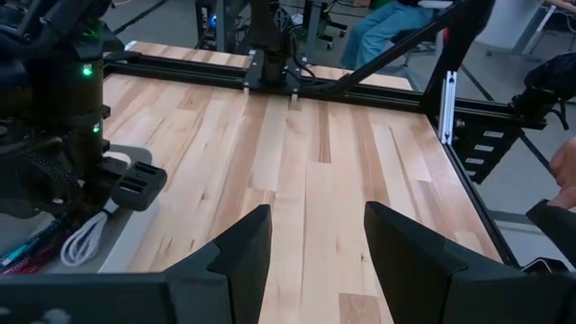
(1) How much farther away does the point at (524,150) sit than the point at (109,121)? No need to be exact.
Solution: about 1.72 m
(2) How much farther away does the point at (489,138) sit than the point at (60,217)? No need to be exact.
Solution: about 0.37 m
(3) How much farther away does the point at (504,213) sit than the point at (431,136)? No need to be exact.
Solution: about 1.09 m
(4) Estimate how far from the lens the point at (179,68) is. No need to be exact.
Solution: about 0.68 m
(5) how far is the point at (504,213) from the point at (179,68) in real life
No need to be exact.
Solution: about 1.90 m
(6) Checking: how far is the point at (60,217) from the point at (431,136)? No need to be exact.
Solution: about 0.64 m
